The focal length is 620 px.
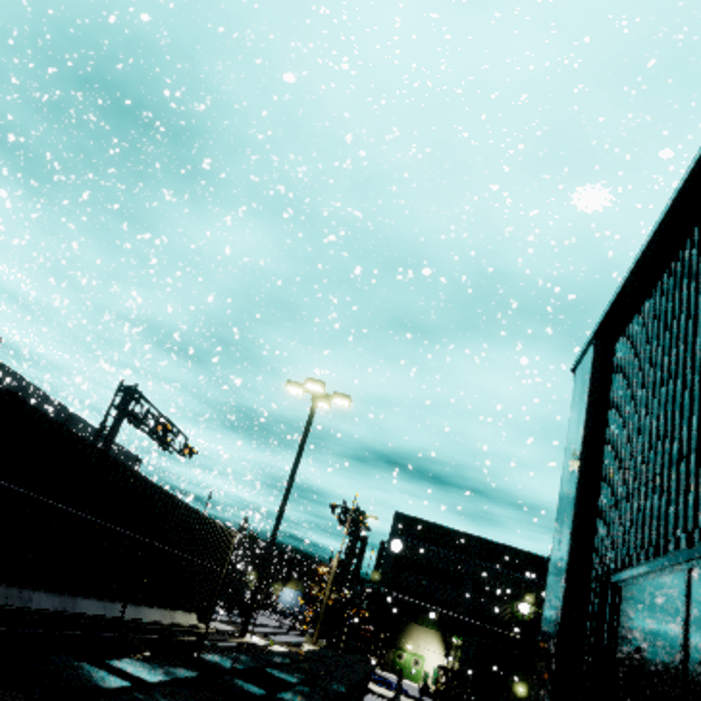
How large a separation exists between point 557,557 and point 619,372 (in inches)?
79.3

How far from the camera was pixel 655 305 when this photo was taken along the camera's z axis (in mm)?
5976

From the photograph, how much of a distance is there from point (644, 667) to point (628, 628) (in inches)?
20.1

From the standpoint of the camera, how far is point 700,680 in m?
4.00

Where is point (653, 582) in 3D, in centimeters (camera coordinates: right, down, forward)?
(218, 168, 505)

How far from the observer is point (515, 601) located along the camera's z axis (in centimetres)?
6579

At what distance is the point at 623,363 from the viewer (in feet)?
22.2

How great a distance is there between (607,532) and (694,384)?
6.59 ft

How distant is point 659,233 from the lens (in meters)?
5.42

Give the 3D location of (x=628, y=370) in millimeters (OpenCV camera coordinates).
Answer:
(2642, 162, 6466)

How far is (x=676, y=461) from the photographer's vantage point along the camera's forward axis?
466 cm

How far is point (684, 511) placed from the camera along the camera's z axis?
435cm

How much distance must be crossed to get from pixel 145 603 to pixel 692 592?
12393 millimetres

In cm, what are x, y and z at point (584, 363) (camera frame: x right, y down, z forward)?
(264, 11, 763)

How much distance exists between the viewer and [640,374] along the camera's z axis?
19.8ft

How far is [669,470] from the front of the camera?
4779 millimetres

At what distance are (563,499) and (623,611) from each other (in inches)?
66.5

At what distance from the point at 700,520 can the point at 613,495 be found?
6.80 feet
